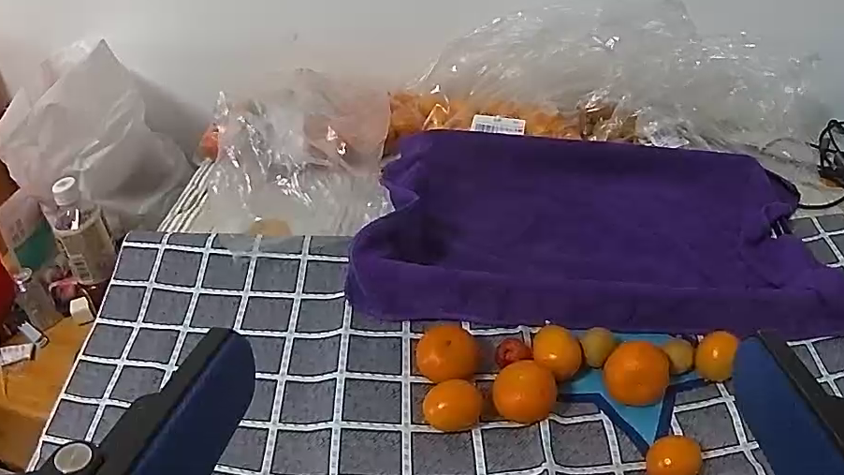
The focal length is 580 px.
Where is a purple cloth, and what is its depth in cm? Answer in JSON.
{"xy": [599, 241], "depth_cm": 47.7}
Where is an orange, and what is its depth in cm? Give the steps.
Location: (524, 391)
Opposite edges: (491, 392), (558, 392)
Span in the image = 558 - 491 = 67 px
Physical span ≈ 3.9 cm
Distance from the camera = focal length × physical span / span in the image = 580 × 3.9 / 67 = 33.8 cm
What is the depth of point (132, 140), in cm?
57.4
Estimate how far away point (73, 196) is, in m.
0.47
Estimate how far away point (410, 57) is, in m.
0.67
